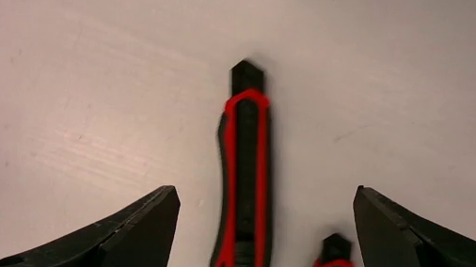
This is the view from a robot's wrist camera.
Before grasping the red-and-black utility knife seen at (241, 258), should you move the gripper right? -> nope
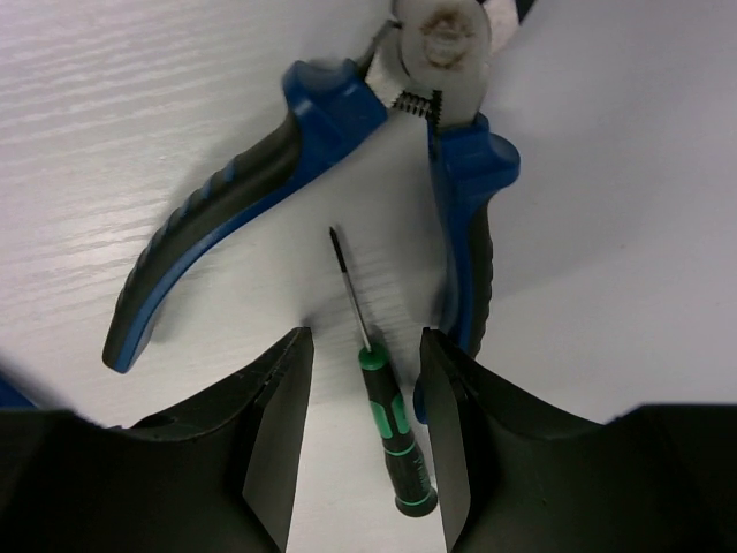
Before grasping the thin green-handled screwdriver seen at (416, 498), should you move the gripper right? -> yep
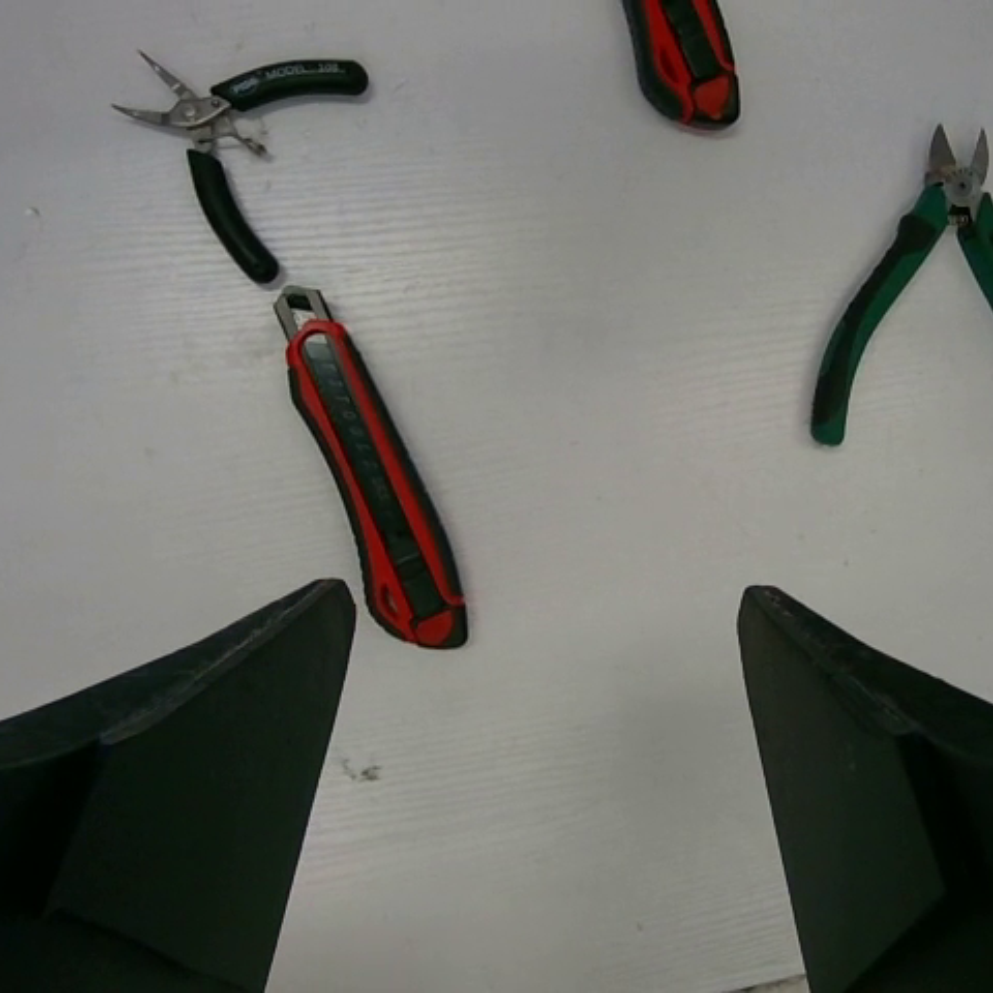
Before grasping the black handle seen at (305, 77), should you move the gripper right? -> nope
